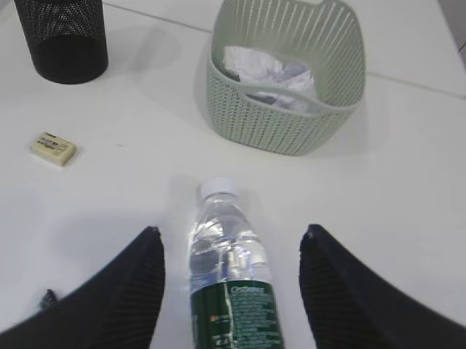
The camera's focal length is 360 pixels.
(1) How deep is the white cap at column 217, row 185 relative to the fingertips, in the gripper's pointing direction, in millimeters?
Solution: 163 millimeters
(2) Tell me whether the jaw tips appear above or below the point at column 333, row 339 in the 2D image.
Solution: Above
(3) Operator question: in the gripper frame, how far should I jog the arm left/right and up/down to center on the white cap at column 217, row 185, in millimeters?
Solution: Left: 8 millimeters, down: 69 millimeters
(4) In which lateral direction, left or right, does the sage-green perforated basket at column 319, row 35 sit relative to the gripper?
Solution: Right
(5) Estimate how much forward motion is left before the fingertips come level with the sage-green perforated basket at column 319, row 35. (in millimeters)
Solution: 385 millimeters
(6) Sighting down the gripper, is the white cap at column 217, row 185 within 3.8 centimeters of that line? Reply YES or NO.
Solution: NO
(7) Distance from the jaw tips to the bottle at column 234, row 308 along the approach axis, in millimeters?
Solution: 66 millimeters
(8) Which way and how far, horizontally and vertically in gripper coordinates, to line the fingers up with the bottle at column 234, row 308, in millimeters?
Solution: Right: 3 millimeters, down: 104 millimeters
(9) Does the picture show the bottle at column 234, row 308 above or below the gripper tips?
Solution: Below
